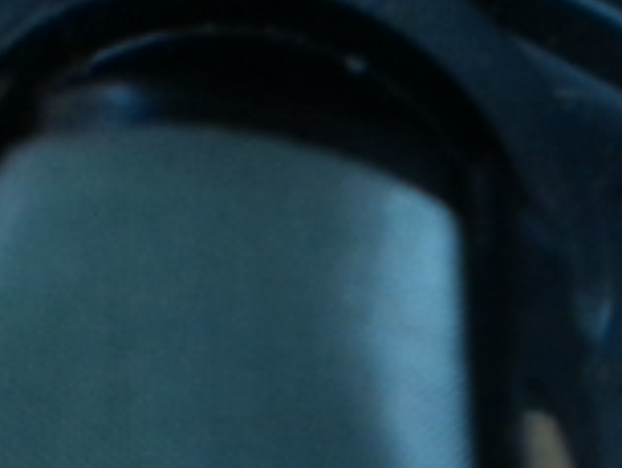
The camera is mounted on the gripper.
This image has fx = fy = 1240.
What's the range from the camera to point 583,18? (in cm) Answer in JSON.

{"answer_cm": 10.1}

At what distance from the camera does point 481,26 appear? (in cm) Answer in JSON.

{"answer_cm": 9.8}

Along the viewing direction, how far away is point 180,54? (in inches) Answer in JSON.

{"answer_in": 4.3}

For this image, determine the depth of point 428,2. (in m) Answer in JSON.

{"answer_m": 0.098}

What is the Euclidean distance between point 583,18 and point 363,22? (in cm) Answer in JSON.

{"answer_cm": 1.8}

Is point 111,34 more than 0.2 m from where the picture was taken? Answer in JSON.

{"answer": false}

